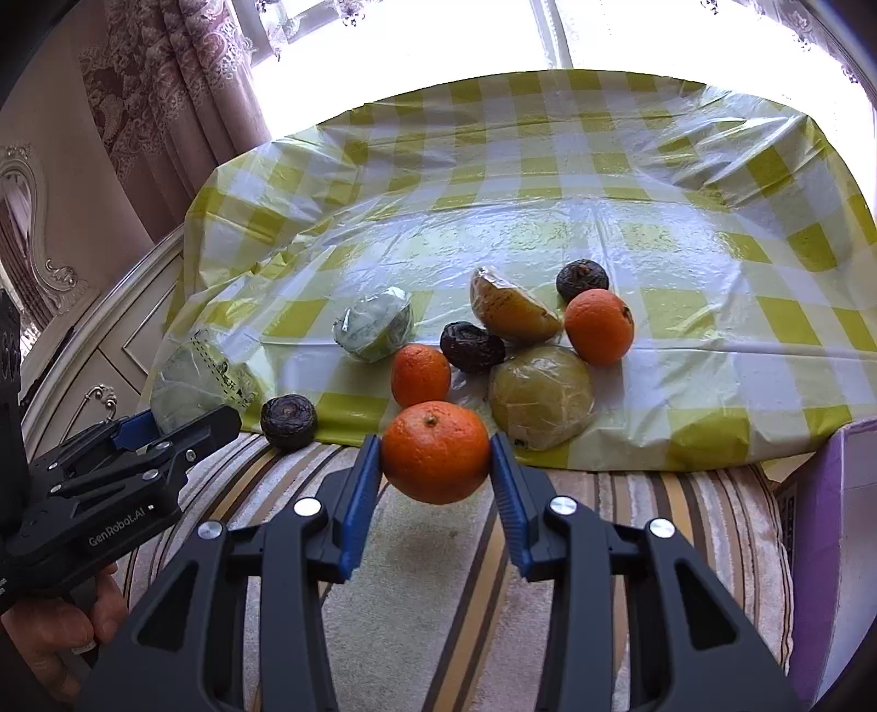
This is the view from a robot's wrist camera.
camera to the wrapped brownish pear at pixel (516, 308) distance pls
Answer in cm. I'd estimate 17.3 cm.
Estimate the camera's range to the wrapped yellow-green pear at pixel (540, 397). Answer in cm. That's 15.9 cm.
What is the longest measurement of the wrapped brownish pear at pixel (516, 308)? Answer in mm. 54 mm, roughly.
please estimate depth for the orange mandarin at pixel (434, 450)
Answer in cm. The orange mandarin at pixel (434, 450) sits about 10.7 cm away.
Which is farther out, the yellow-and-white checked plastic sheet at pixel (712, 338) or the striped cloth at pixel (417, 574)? The yellow-and-white checked plastic sheet is further.
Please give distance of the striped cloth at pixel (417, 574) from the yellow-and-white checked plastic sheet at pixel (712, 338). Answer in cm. Approximately 22.6 cm.
